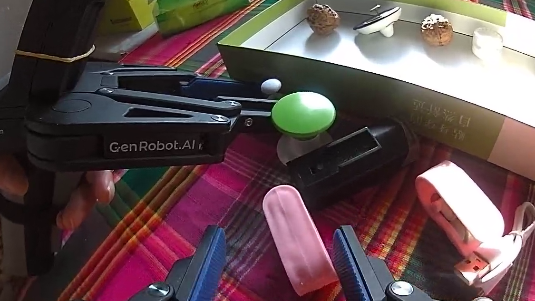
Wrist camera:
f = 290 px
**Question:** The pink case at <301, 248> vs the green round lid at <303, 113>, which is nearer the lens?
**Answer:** Out of the pink case at <301, 248> and the green round lid at <303, 113>, closest to the camera is the pink case.

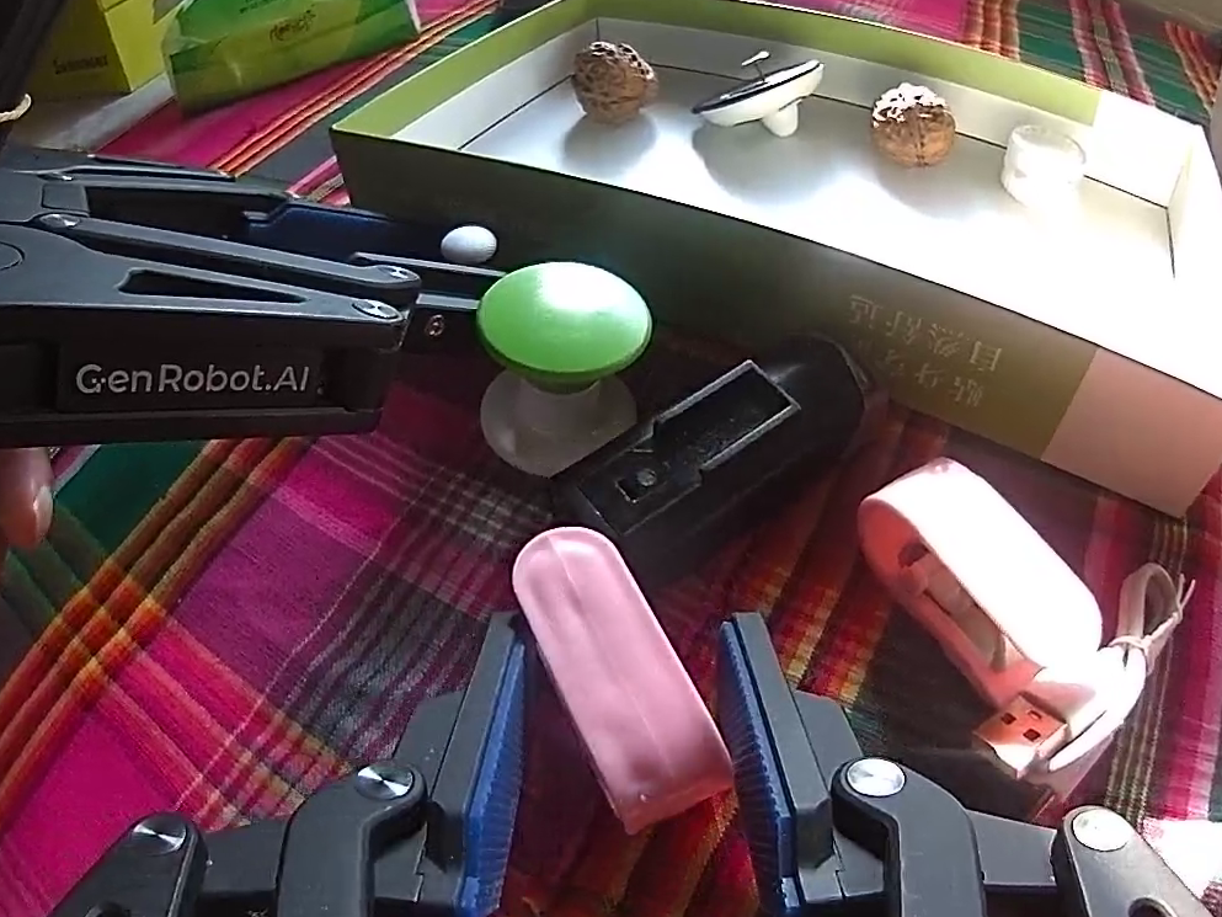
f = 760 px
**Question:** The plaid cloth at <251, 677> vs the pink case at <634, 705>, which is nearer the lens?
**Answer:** Out of the plaid cloth at <251, 677> and the pink case at <634, 705>, closest to the camera is the pink case.

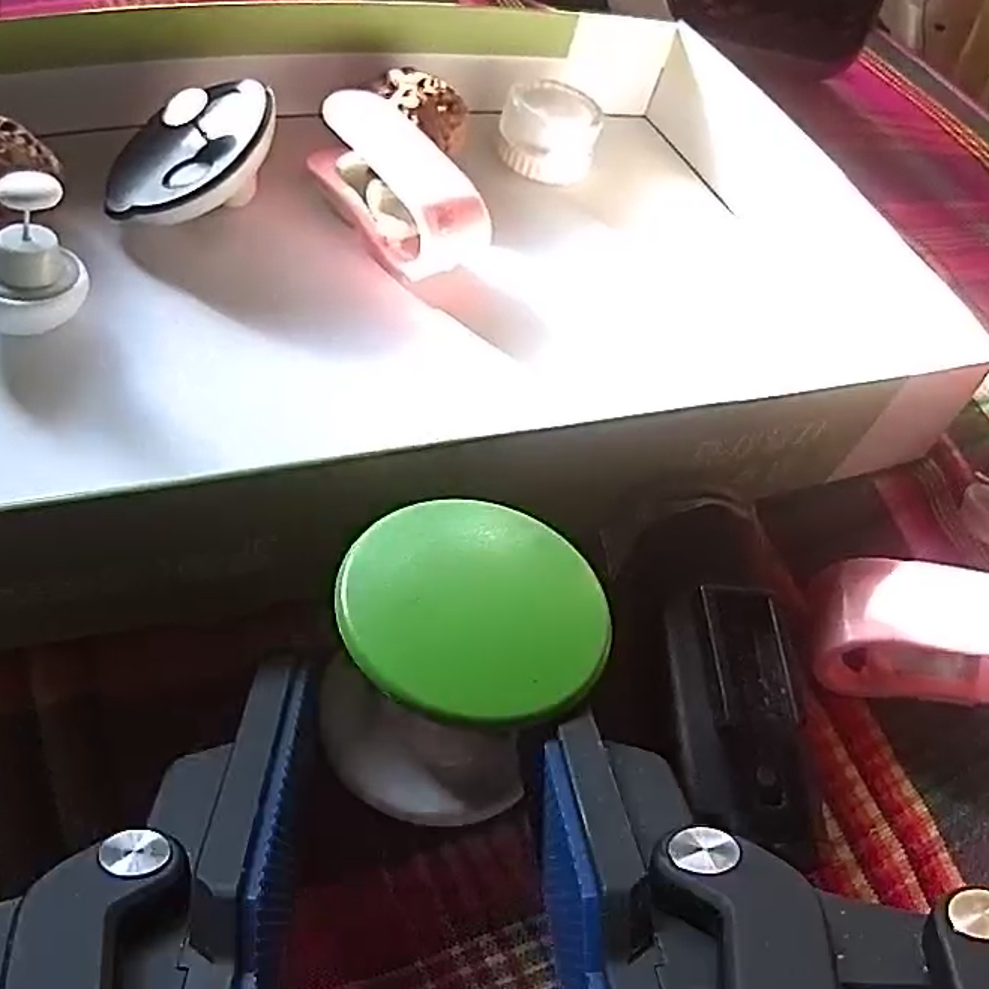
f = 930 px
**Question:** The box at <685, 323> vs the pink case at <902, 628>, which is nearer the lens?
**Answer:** Out of the box at <685, 323> and the pink case at <902, 628>, closest to the camera is the pink case.

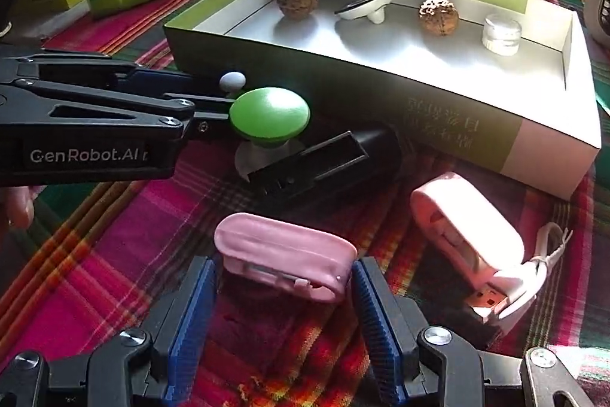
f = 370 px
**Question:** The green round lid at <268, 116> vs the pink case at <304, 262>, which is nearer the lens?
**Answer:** Out of the green round lid at <268, 116> and the pink case at <304, 262>, closest to the camera is the pink case.

